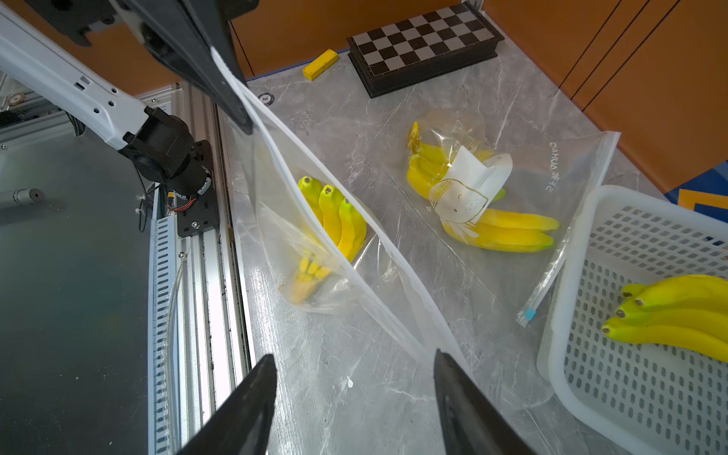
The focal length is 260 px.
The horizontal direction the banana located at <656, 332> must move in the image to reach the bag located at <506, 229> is left.
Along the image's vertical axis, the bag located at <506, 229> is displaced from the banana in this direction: up.
